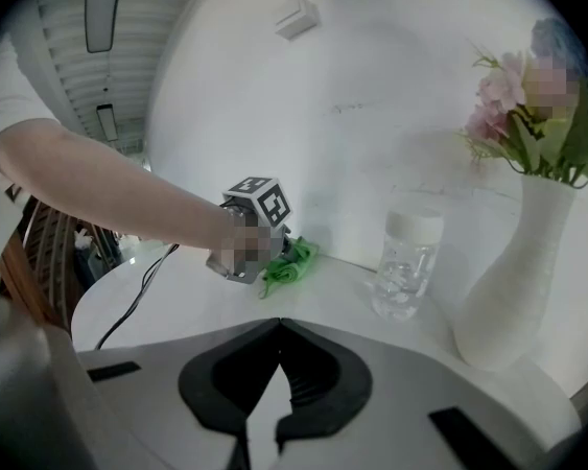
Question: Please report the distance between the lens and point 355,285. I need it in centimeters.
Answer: 26.8

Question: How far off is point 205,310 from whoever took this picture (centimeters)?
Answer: 23.0

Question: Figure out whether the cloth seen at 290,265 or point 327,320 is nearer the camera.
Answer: point 327,320

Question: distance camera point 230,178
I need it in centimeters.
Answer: 53.9

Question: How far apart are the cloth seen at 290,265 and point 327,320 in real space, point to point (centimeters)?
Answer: 13.0

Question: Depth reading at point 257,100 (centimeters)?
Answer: 35.5

